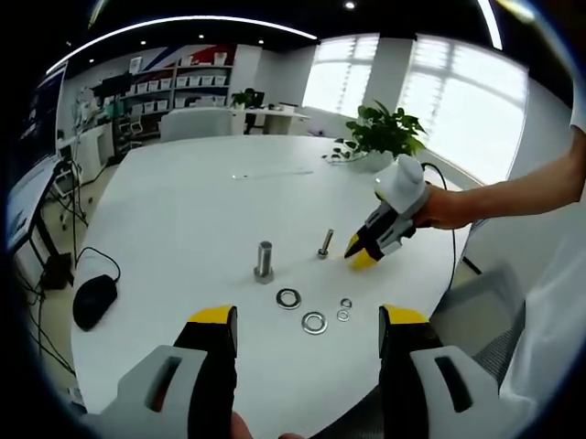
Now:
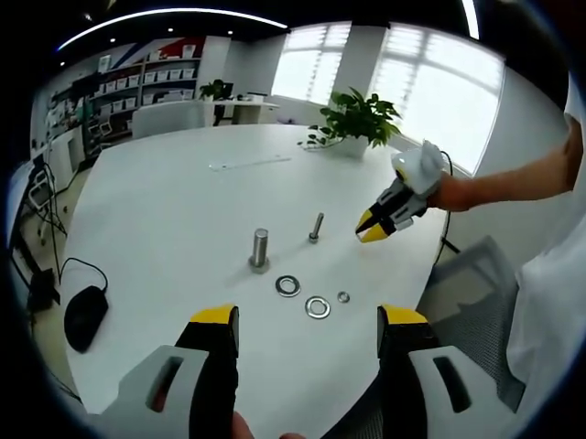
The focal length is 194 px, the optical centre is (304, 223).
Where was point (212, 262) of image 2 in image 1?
[220, 268]
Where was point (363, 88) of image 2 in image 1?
[391, 101]
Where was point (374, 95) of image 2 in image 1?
[400, 109]
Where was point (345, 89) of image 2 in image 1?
[371, 102]
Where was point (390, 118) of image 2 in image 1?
[416, 133]
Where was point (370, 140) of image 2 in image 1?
[395, 155]
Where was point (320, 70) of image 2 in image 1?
[350, 83]
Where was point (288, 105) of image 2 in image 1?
[319, 117]
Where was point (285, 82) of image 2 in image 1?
[316, 94]
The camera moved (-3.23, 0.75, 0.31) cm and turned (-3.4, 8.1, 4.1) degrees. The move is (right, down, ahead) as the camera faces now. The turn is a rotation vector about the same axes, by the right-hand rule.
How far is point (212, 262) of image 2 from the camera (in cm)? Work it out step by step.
Same point in image 1: (220, 268)
Lens distortion: too large to triangulate
Depth by eye ≈ 27.0 cm
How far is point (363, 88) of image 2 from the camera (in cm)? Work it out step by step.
Same point in image 1: (391, 101)
Lens distortion: too large to triangulate
Depth by eye ≈ 218.7 cm
